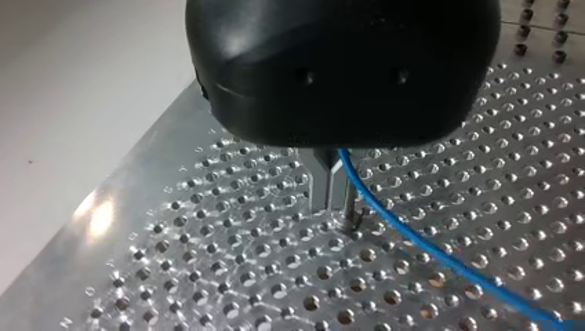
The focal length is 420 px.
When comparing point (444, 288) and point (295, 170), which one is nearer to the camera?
point (444, 288)

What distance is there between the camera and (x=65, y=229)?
275mm

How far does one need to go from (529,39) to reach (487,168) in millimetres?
164

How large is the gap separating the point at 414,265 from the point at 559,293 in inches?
3.04

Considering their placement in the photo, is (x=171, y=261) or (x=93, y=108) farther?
(x=93, y=108)

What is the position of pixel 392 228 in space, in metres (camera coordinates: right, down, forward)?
(0.059, 0.031, 0.260)

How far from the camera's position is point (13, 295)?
247 millimetres

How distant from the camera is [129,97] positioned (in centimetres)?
42.6

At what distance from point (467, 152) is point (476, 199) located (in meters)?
0.041

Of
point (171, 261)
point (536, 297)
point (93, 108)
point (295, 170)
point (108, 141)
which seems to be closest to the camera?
point (536, 297)

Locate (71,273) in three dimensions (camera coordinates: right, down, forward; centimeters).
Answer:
(-13.7, 5.8, 25.4)

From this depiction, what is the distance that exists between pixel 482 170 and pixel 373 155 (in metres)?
0.074

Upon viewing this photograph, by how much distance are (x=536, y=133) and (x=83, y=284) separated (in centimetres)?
31.9

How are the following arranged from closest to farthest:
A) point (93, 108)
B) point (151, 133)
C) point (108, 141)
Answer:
point (151, 133), point (108, 141), point (93, 108)

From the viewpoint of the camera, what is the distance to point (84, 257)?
0.261m

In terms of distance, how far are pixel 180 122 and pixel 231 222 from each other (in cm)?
10.7

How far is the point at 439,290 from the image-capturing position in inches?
9.19

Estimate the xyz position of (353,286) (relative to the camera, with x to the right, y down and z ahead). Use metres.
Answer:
(0.033, 0.062, 0.243)

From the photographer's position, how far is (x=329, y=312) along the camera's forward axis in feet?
0.754

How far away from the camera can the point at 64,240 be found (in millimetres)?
269

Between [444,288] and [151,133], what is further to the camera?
[151,133]

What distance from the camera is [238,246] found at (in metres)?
0.260

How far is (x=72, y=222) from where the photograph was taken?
0.278 m
